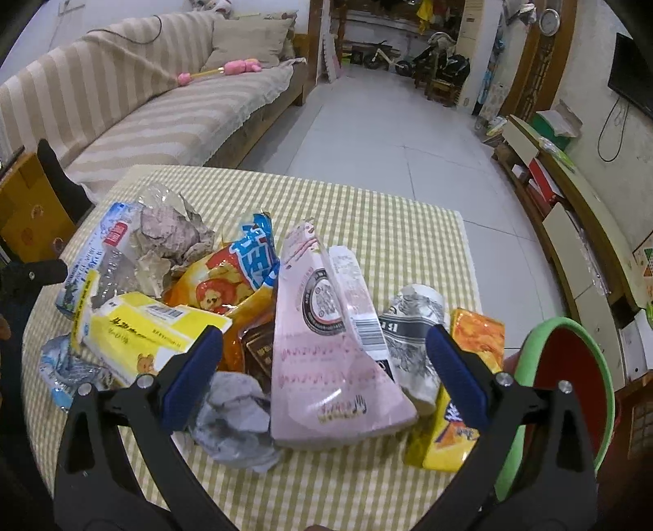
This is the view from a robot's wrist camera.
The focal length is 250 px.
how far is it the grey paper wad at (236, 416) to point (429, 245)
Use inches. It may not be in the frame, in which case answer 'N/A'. 9.8 inches.
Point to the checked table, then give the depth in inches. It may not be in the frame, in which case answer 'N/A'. (391, 228), 10.8 inches
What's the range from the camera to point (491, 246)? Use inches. 35.5 inches.
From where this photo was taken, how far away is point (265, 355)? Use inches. 6.1 inches.
